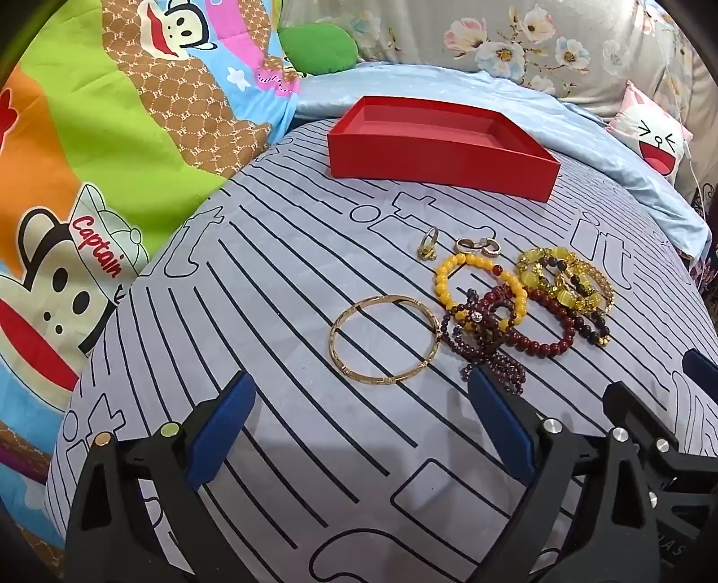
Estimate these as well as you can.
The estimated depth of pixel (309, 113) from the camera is 43.1 cm.
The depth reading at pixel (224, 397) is 9.0 cm.
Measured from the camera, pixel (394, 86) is 51.8 cm away.
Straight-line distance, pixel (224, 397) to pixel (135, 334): 12.6 cm.
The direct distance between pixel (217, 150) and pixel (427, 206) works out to 31.7 cm.
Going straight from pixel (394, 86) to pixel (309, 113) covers 24.7 cm.
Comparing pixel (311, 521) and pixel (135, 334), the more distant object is pixel (135, 334).
